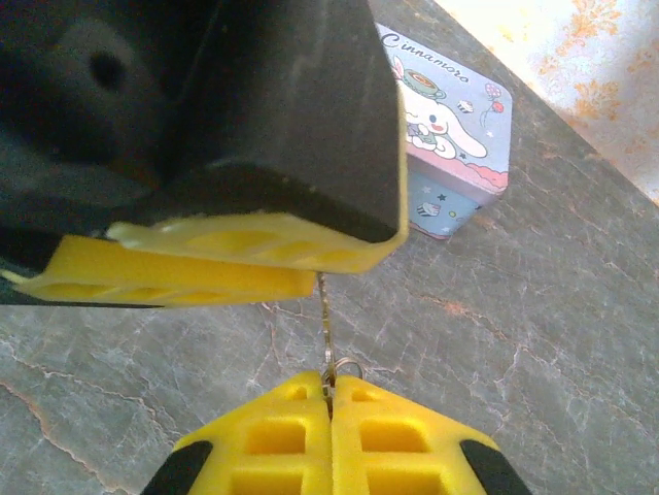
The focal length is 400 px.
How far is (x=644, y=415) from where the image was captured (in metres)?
0.329

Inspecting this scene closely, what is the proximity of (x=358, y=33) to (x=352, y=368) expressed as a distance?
0.237 m

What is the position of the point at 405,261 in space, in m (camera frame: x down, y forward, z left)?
(0.014, 0.324, -0.057)

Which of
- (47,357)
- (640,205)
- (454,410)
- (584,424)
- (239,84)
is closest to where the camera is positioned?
(239,84)

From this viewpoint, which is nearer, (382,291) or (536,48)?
(382,291)

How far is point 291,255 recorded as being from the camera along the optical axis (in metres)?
0.066

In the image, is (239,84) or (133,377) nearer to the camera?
(239,84)

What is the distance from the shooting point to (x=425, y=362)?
288 mm

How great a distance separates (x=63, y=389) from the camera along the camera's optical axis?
0.698ft

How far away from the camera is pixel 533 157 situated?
0.450m

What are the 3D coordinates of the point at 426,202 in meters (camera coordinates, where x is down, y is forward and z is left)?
(-0.032, 0.312, -0.072)

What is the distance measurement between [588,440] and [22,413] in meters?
0.369

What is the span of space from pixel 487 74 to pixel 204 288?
52.5 centimetres

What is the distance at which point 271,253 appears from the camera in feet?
0.205

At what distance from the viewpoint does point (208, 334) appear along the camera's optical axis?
24.9 centimetres

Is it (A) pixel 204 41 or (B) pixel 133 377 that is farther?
(B) pixel 133 377

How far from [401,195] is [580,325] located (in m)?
0.366

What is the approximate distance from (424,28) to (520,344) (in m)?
0.401

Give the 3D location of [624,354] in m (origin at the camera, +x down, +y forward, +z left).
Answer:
(0.098, 0.354, -0.258)

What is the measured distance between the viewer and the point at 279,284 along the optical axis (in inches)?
3.68

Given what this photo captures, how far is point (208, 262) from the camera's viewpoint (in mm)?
77

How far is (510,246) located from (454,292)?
8.7cm

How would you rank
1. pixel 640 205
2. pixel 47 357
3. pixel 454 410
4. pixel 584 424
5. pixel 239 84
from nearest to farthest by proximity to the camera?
pixel 239 84 → pixel 47 357 → pixel 454 410 → pixel 584 424 → pixel 640 205
